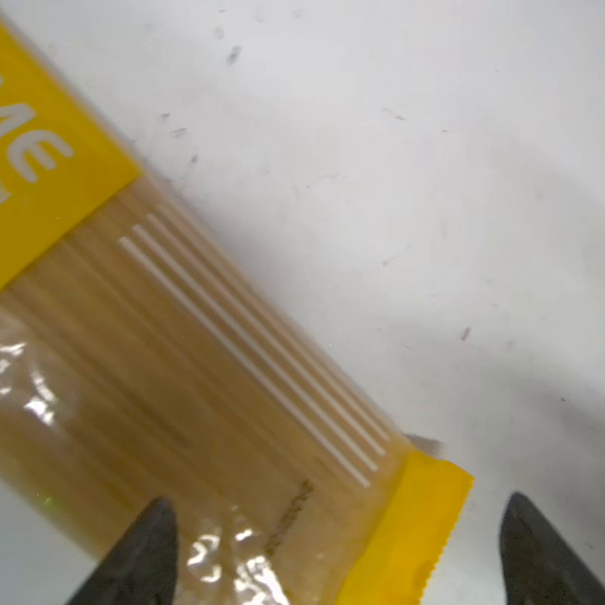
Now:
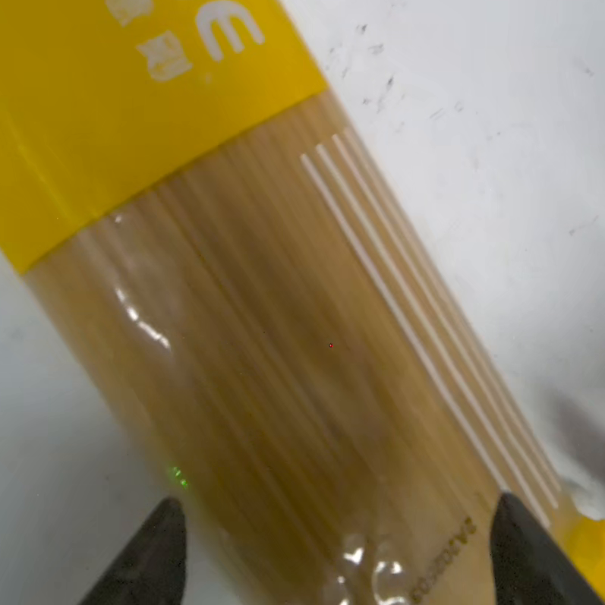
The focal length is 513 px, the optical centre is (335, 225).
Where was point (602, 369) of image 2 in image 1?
[420, 380]
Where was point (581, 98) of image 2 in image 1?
[392, 142]
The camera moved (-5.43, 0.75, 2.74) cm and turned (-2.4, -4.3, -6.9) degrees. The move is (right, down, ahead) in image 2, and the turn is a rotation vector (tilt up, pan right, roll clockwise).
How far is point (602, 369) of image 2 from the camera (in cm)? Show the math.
Same point in image 1: (420, 380)
Lens distortion: small, but non-square pixels can throw off triangulation
Estimated depth: about 19.1 cm
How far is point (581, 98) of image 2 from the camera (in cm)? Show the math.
Same point in image 1: (392, 142)
Lens distortion: small, but non-square pixels can throw off triangulation
Estimated depth: about 22.1 cm
